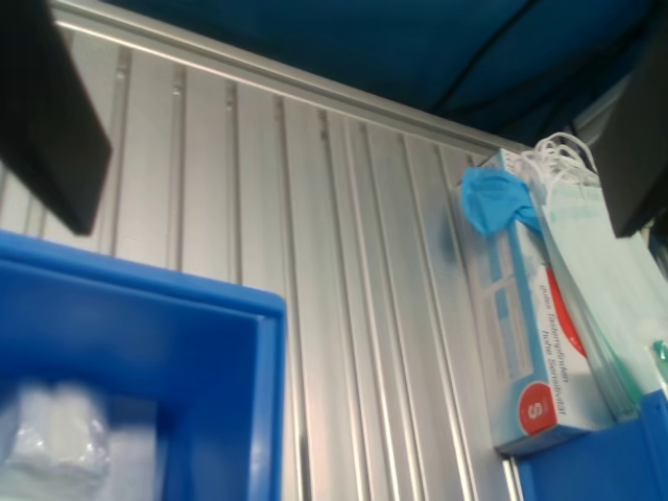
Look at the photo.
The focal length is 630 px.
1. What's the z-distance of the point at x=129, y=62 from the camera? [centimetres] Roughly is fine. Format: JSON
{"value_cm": 46}
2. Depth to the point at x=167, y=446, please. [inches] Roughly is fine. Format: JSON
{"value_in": 13}
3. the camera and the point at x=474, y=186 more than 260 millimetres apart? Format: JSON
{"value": true}
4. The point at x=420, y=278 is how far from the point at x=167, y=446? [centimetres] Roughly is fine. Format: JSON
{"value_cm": 24}
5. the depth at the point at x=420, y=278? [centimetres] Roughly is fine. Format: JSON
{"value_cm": 50}
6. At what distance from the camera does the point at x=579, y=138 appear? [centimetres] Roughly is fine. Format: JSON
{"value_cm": 63}
